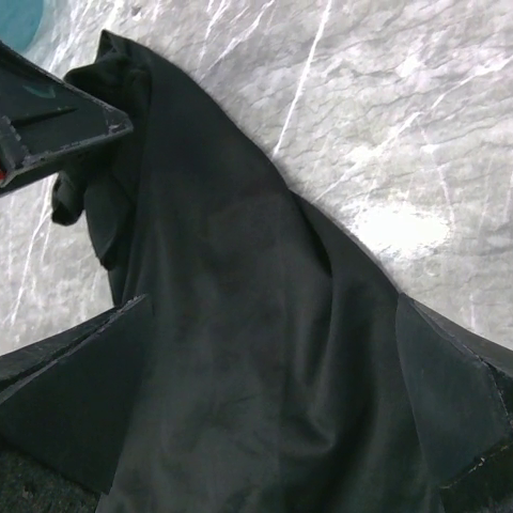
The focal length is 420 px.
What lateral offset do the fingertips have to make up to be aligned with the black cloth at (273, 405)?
left: 0.4 centimeters

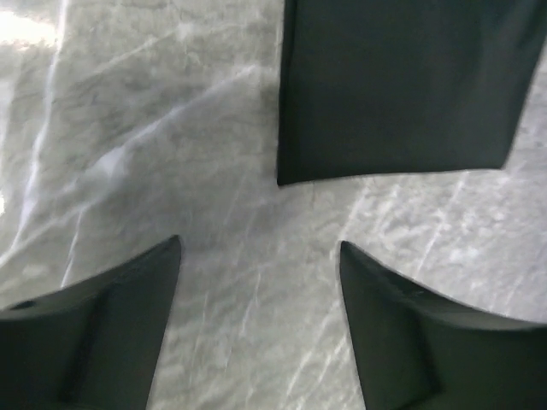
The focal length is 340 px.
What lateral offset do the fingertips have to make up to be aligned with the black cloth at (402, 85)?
right: 8.4 centimeters

